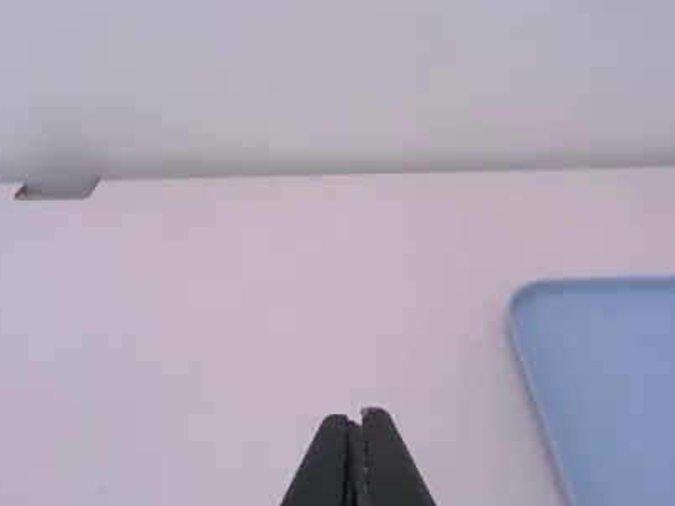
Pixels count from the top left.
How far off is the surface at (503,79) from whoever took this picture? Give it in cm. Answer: 55.2
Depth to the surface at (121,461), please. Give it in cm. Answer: 33.5
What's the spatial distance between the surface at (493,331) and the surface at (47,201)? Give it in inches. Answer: 14.9
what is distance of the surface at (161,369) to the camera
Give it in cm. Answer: 38.7
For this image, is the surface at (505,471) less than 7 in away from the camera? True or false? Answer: false
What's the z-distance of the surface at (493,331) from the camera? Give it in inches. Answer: 16.0
